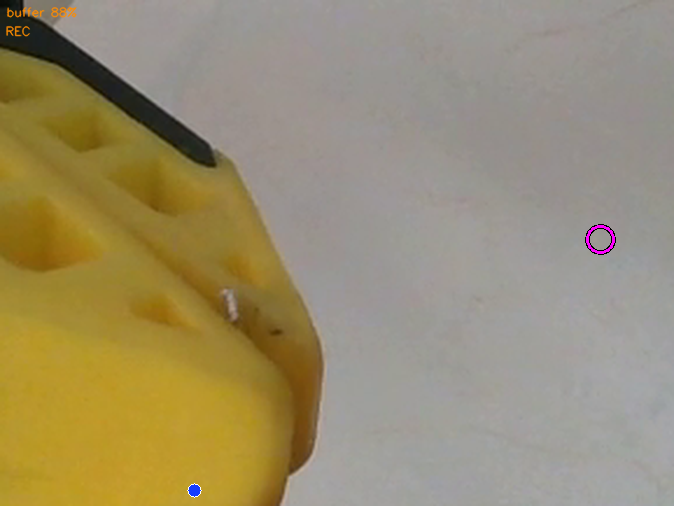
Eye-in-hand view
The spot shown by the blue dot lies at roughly 8.2 cm from the camera.
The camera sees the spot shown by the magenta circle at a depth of 29.1 cm.
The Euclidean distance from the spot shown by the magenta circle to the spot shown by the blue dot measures 23.1 cm.
